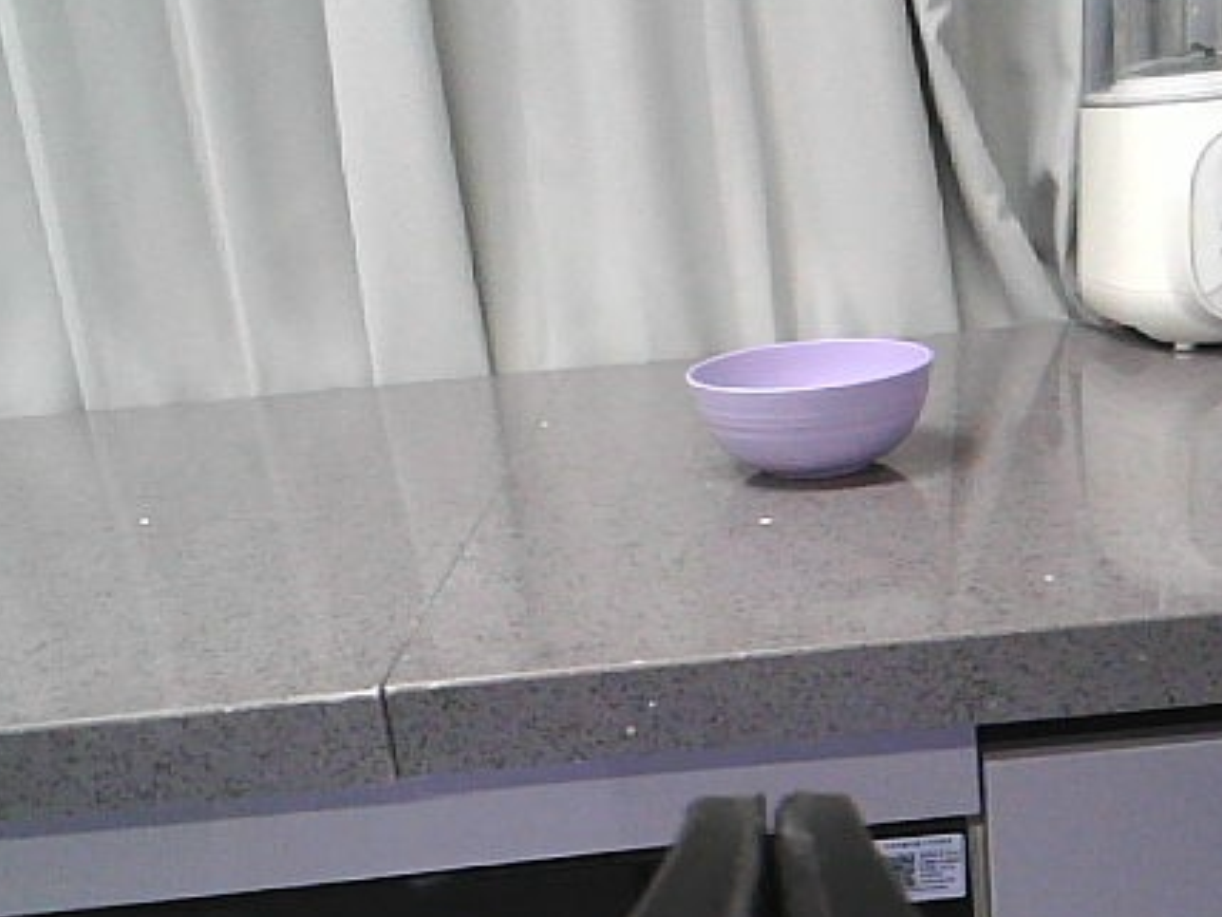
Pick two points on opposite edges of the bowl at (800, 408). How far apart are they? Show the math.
Actual size ≈ 11.6 cm
Edge pixels: (699, 408), (921, 408)
Size in pixels = 921 − 699 = 222 px
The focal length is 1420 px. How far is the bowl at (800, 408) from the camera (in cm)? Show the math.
Distance = focal length × actual size / size in pixels = 1420 × 11.6 / 222 = 74.2 cm
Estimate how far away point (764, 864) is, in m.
0.10
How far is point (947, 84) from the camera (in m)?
1.10
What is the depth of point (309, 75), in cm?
110.1
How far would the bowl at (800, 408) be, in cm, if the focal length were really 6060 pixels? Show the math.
Distance = focal length × actual size / size in pixels = 6060 × 11.6 / 222 = 316.6 cm
